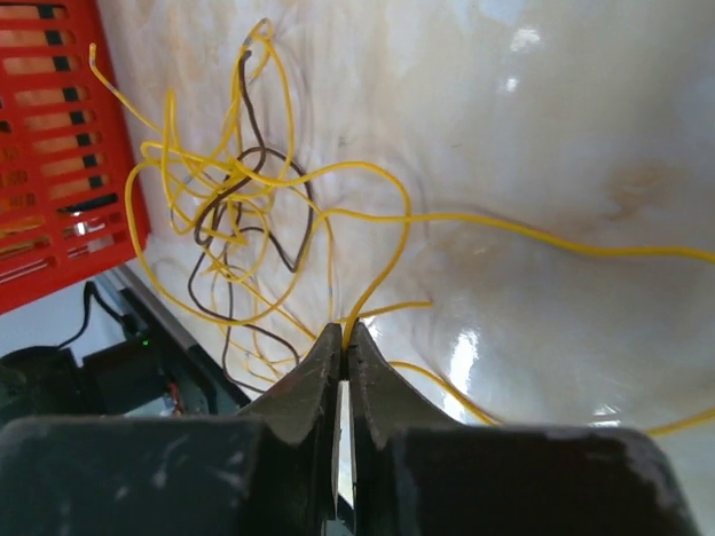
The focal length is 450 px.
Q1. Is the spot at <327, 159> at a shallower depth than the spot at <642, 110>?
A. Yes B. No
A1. B.

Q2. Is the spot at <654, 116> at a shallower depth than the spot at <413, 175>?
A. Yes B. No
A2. A.

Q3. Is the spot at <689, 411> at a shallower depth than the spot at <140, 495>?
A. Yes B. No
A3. B.

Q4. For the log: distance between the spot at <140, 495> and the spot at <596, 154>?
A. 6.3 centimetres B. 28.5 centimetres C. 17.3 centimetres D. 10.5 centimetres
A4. D.

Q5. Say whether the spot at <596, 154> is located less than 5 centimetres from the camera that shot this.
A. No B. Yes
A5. A.

